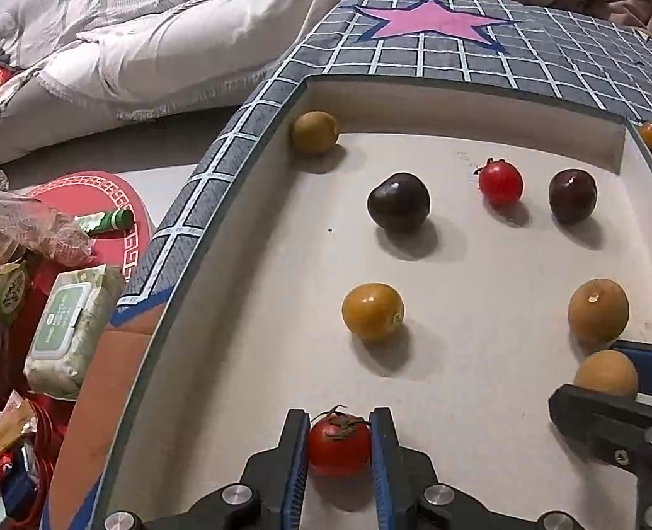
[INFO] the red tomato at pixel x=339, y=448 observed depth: 10cm.
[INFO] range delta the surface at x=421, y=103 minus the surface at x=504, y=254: 6cm.
